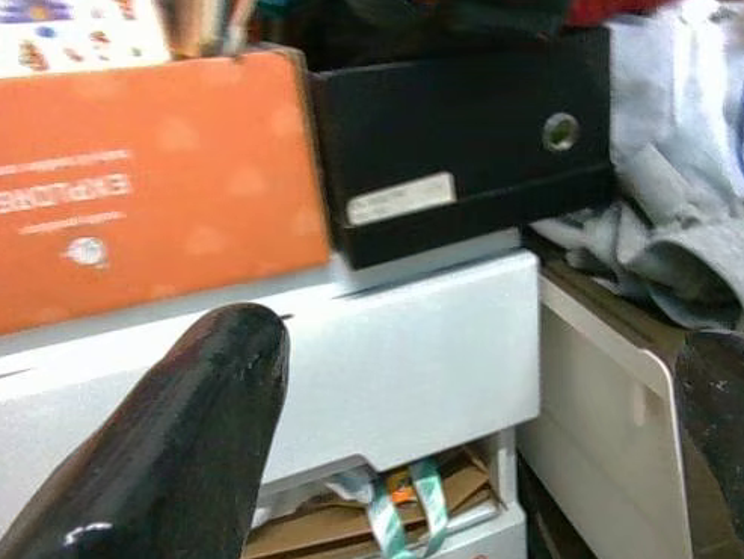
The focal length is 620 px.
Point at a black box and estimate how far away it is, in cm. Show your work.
Position in the image: (455, 127)
Edge pixels: (323, 174), (609, 128)
Span in pixels = √((609 − 323)² + (174 − 128)²) = 290 px
Real span ≈ 19.0 cm
Distance = focal length × real span ÷ span in pixels = 620 × 19.0 ÷ 290 = 40.6 cm
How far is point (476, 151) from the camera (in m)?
0.381
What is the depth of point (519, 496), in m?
0.614
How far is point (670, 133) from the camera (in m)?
0.458
